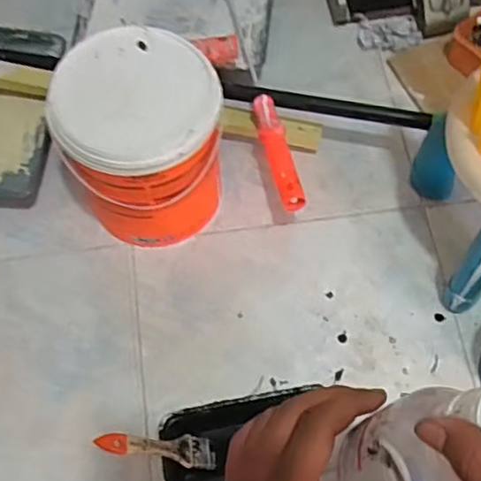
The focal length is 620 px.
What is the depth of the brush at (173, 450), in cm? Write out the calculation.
Edge pixels: (93, 443), (214, 453)
Actual span parallel to the image plane ≈ 12.5 cm
Span in the image = √((214 − 93)² + (453 − 443)²) = 121 px
Depth = focal length × actual span / span in the image = 620 × 12.5 / 121 = 64.0 cm
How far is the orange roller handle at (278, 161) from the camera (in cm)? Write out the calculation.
Edge pixels: (258, 96), (297, 212)
Actual span parallel to the image plane ≈ 15.6 cm
Span in the image = √((297 − 258)² + (212 − 96)²) = 122 px
Depth = focal length × actual span / span in the image = 620 × 15.6 / 122 = 79.3 cm
